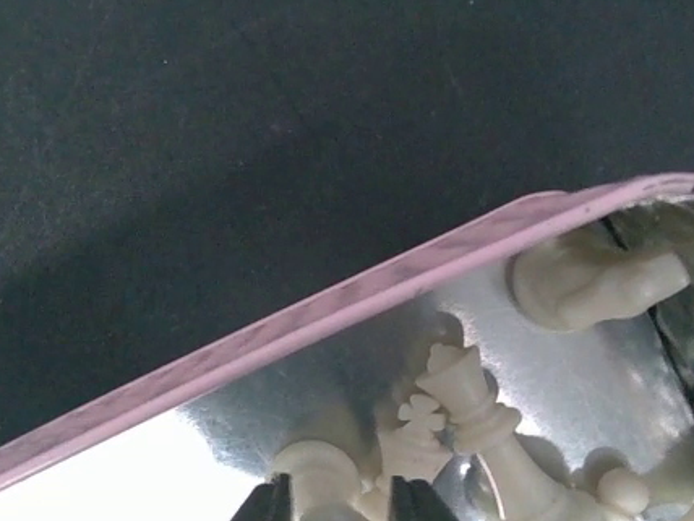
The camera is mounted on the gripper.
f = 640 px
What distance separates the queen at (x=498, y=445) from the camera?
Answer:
Roughly 10.7 centimeters from the viewpoint.
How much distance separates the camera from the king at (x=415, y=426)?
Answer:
The depth is 10.9 centimeters.
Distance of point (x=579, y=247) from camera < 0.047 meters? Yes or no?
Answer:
no
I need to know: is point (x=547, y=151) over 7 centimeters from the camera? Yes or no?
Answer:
yes
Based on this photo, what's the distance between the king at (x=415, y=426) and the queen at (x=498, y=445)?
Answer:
I'd say 1.4 centimeters.
